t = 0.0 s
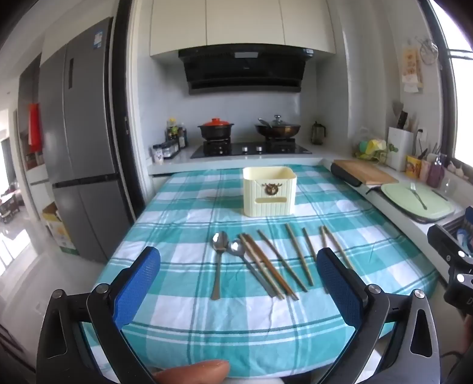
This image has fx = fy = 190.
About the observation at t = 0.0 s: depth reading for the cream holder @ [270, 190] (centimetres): 54.1
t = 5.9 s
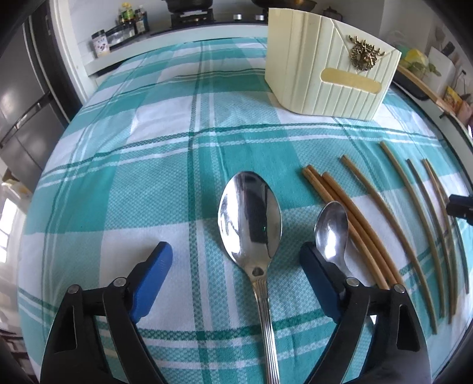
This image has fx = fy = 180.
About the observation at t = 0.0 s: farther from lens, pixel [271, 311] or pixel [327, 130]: pixel [327, 130]
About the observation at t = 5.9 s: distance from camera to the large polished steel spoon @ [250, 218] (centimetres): 11.0
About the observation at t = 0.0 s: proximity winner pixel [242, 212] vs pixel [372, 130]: pixel [242, 212]
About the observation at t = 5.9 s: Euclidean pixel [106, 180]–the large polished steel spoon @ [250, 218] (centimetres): 14.4
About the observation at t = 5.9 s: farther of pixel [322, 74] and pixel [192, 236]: pixel [322, 74]
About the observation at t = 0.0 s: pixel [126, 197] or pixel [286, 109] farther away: pixel [286, 109]
